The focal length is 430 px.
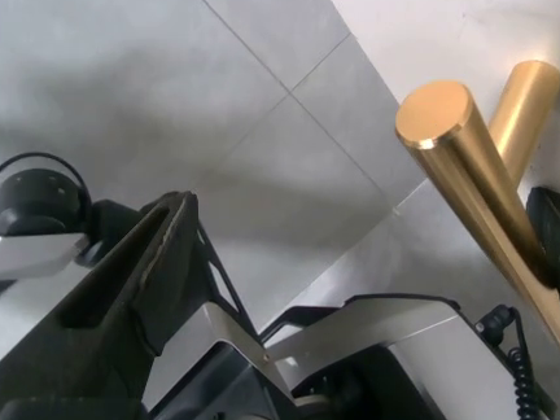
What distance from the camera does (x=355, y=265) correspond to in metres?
0.983

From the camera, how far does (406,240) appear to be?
0.906m

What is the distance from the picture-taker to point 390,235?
939 mm

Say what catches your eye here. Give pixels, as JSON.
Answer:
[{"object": "brass handle", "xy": [489, 201]}]

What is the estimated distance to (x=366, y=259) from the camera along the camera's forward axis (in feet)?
3.166

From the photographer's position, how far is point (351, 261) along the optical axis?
994mm

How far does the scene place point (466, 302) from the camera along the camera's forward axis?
2.499ft
